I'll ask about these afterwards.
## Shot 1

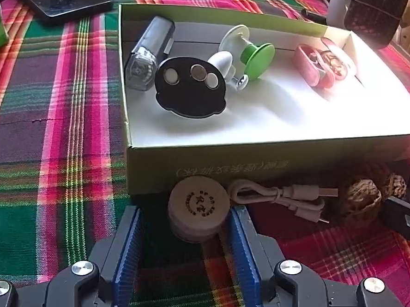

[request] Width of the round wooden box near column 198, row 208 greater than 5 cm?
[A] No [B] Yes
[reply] A
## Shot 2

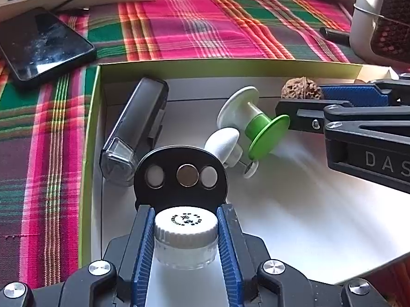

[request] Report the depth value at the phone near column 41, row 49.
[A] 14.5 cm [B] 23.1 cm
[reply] B
